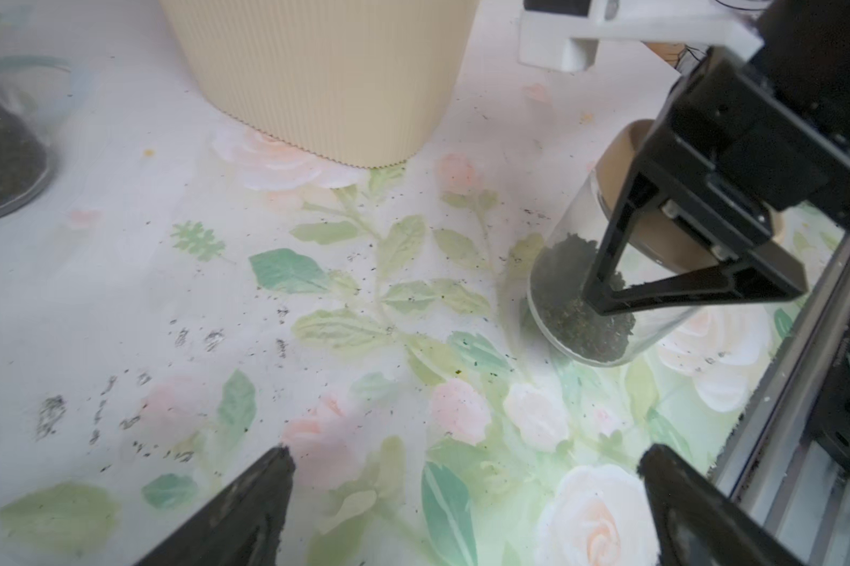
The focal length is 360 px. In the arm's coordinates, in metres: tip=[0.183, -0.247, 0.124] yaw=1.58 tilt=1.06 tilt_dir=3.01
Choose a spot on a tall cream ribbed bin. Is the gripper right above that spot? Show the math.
Tall cream ribbed bin: pixel (324, 41)
Where the gripper would land: (423, 492)
Offset right in the picture ≈ -0.082 m
Offset up in the picture ≈ 0.207 m
Picture right, in the arm's axes = (cos(yaw), sin(yaw)) = (cos(1.58), sin(1.58)) = (-0.009, 1.000)
Picture up, in the arm's axes = (-sin(yaw), cos(yaw)) = (-1.000, -0.009)
Move = offset right · picture right + offset up · picture up = -0.082 · (-0.009, 1.000) + 0.207 · (-1.000, -0.009) = (-0.206, -0.084) m
Target = tip + move = (0.183, -0.247) + (-0.206, -0.084) = (-0.023, -0.331) m
Distance to move = √((-0.206)² + (-0.084)²) = 0.222 m
Lined up (within 0.02 m)? 0.222 ≥ 0.02, so no
